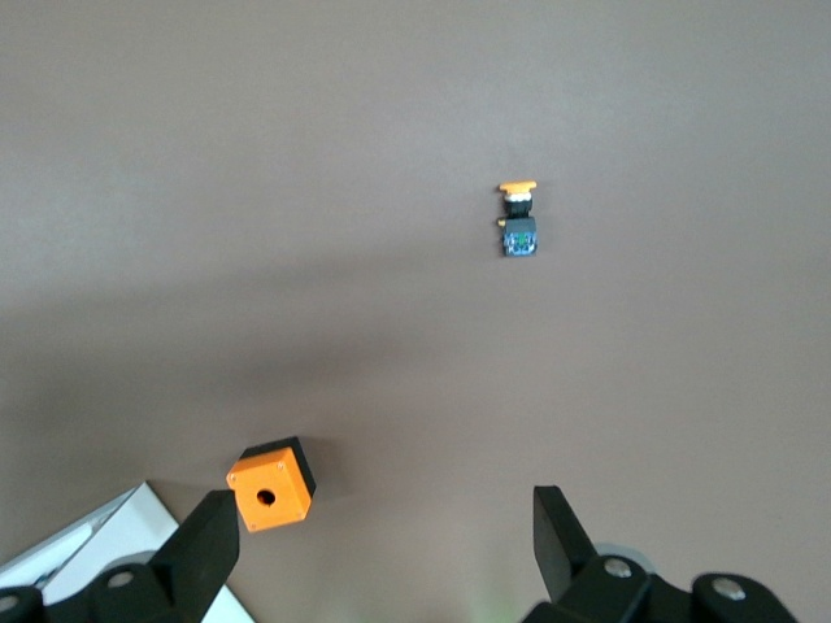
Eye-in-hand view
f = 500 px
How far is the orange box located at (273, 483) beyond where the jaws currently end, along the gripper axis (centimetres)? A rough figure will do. 38 cm
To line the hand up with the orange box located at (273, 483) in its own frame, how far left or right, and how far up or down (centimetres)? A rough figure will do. Left 15 cm, down 18 cm
